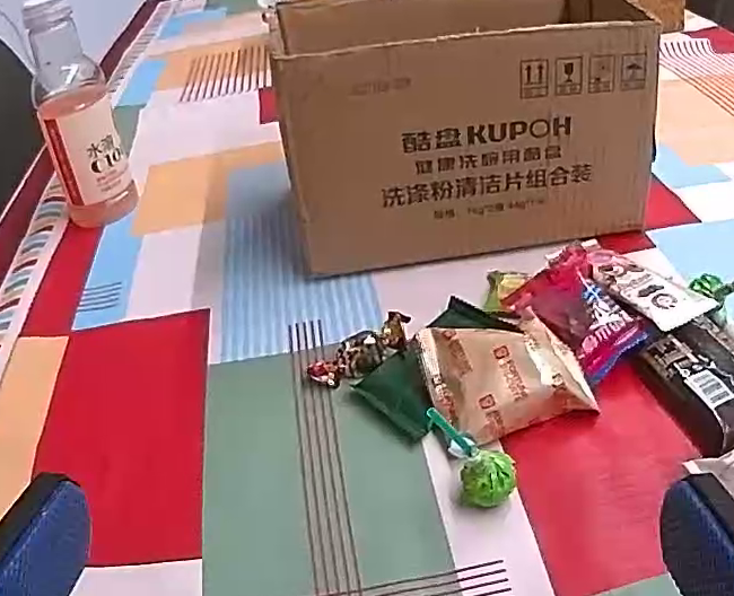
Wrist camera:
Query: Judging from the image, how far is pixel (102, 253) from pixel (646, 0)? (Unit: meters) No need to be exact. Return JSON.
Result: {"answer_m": 0.71}
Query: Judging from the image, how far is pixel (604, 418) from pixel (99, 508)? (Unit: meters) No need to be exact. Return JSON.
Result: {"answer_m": 0.26}
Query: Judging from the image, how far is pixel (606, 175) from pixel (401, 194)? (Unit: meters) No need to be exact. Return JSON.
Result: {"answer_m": 0.13}
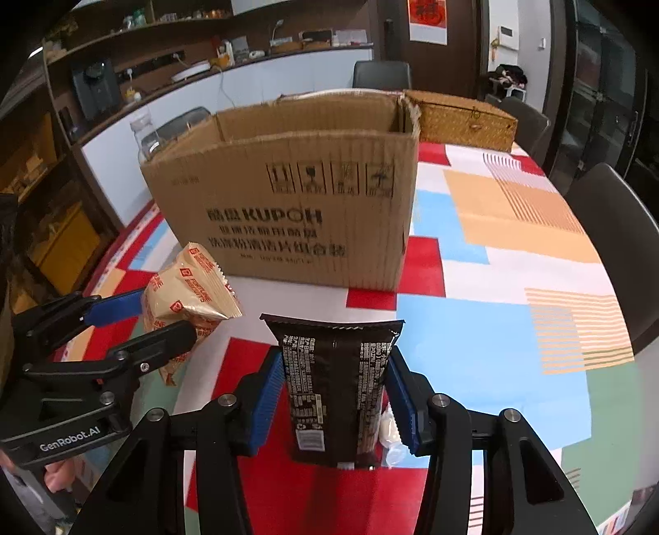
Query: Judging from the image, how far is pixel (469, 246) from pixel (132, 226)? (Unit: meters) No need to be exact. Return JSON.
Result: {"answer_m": 0.58}
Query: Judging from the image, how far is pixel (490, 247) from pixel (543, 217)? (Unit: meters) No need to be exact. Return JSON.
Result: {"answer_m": 0.16}
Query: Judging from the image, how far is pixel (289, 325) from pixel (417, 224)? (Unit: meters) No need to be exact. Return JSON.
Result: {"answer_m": 0.24}
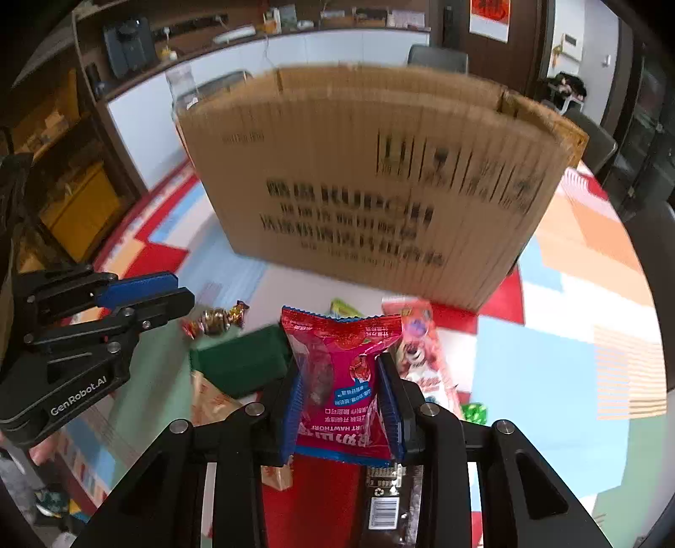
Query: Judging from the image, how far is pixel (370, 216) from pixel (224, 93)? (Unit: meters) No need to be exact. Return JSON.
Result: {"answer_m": 0.16}
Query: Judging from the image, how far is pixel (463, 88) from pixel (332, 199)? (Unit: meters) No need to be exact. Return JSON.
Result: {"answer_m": 0.17}
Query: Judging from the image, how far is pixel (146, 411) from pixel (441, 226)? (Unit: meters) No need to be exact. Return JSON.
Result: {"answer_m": 0.27}
